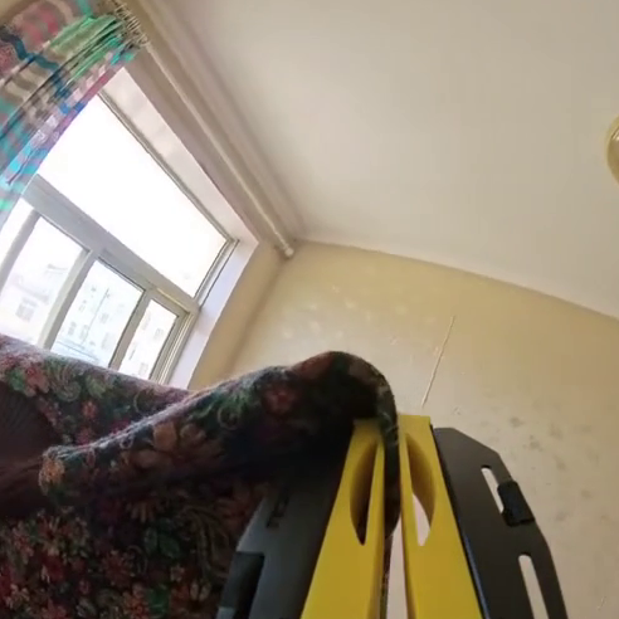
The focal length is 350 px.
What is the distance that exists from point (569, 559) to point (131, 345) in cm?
281.1

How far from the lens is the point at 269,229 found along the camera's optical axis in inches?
103.92

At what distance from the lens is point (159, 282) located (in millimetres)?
2238

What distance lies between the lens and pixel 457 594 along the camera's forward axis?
4.7 cm

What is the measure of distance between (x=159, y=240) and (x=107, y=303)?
1.703 ft

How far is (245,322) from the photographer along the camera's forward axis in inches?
102.66

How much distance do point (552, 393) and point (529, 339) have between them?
356 millimetres

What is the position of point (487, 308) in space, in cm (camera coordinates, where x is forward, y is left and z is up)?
(200.0, -106.7, 5.2)

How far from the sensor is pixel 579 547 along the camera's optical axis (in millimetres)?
1123

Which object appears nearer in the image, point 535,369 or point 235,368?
point 535,369

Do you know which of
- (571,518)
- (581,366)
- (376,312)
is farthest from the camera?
(376,312)

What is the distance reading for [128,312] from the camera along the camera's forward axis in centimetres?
209.4

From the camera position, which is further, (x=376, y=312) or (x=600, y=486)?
(x=376, y=312)

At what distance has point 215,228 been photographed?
2.617 meters

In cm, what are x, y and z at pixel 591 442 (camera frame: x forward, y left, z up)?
(137.2, -149.4, -61.0)

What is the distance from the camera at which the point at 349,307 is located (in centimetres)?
238.5

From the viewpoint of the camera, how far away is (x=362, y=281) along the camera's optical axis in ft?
8.025

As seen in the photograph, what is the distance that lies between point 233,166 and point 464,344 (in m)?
1.778

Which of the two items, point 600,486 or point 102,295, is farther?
point 102,295

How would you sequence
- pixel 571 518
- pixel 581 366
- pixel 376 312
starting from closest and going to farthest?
pixel 571 518, pixel 581 366, pixel 376 312

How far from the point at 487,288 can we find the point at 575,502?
1385 millimetres

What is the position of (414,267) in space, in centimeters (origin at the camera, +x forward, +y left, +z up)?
(234.5, -68.5, 30.3)

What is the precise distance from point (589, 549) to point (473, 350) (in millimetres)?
1313
